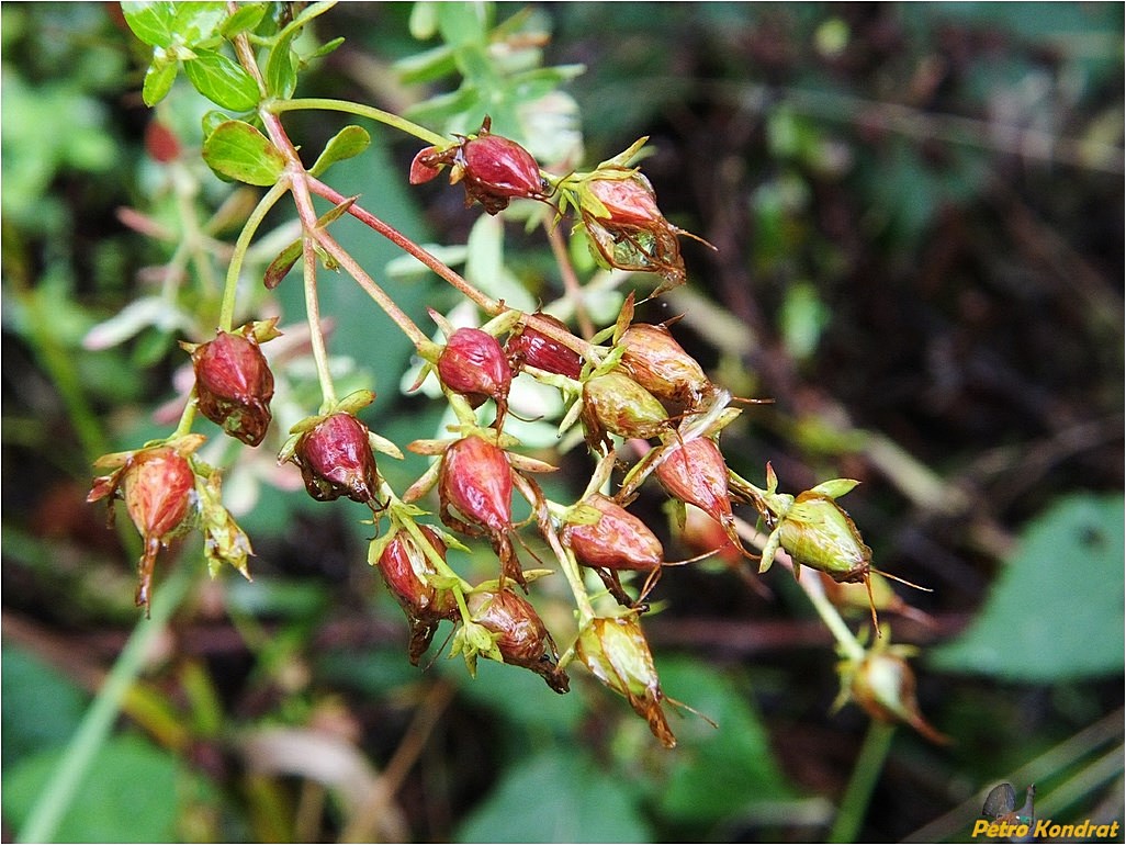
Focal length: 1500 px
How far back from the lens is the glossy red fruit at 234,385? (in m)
0.088
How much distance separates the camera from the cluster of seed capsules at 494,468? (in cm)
8.8
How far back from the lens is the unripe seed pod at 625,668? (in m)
0.090
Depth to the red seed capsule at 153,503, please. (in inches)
3.6
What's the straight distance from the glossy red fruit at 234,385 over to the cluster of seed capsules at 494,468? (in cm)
1.6
